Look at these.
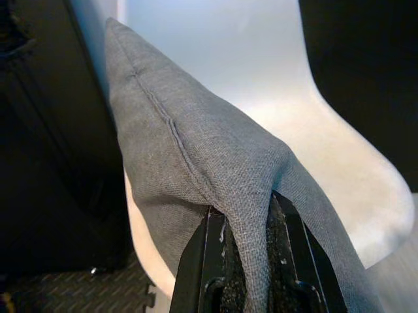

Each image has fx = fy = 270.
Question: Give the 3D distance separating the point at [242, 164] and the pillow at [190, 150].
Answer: About 3.1 centimeters.

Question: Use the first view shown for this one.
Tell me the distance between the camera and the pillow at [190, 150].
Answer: About 12.1 centimeters.

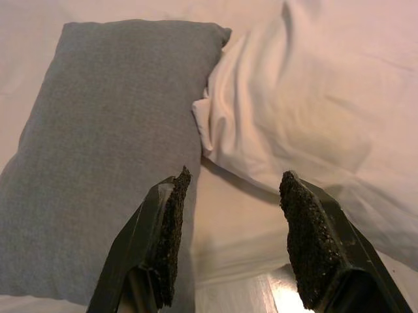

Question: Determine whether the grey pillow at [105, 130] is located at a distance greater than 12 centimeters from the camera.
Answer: Yep.

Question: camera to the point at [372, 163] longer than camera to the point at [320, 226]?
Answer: Yep.

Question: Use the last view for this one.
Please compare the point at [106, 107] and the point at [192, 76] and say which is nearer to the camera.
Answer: The point at [106, 107].

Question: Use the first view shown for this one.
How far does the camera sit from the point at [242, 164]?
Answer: About 9.9 centimeters.

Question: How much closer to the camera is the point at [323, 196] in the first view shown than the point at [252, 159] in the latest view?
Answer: 14.9 centimeters.

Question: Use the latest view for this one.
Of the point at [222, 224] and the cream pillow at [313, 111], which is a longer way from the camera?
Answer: The point at [222, 224].

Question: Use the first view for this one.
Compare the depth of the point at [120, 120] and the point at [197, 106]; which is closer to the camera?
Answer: The point at [197, 106].

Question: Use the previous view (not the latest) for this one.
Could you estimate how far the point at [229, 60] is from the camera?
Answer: About 53.3 centimeters.

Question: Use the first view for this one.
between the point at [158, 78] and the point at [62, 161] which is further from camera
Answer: The point at [62, 161].

